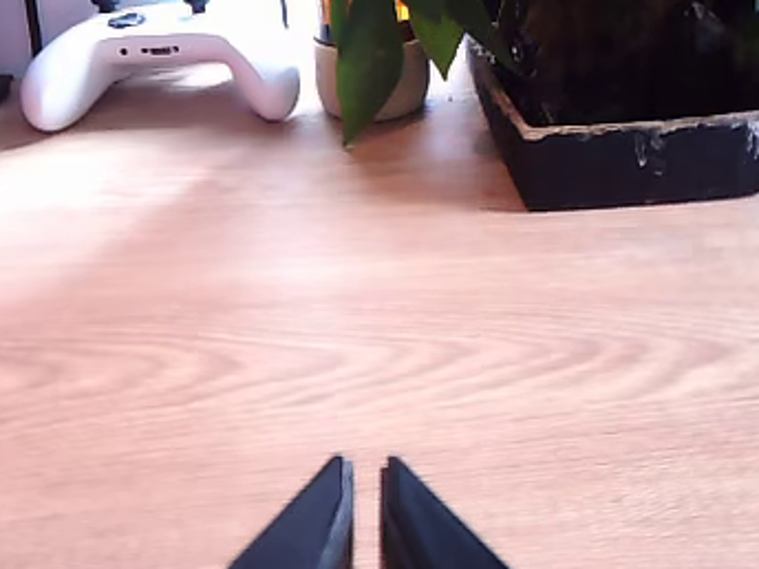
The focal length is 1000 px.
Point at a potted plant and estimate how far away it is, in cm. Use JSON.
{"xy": [623, 95], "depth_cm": 51.0}
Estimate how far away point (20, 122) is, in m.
0.59
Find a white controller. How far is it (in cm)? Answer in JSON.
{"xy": [107, 49], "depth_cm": 58.0}
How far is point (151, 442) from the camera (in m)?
0.34
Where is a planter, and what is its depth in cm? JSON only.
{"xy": [724, 155], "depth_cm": 44.0}
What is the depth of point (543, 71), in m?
0.50
